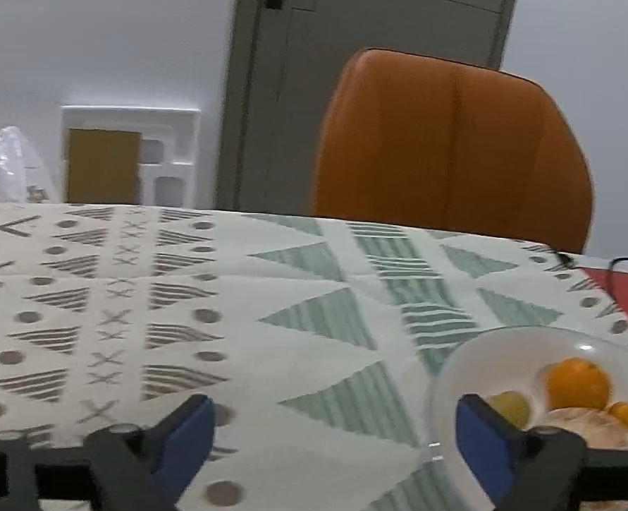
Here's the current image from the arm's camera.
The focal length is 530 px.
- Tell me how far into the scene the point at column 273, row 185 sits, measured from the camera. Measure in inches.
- ~69 in
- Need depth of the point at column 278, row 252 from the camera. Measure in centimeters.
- ~44 cm
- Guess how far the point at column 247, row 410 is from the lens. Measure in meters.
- ~0.27 m
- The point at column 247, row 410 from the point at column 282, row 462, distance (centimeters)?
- ~4 cm
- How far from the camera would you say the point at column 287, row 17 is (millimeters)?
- ~1503 mm
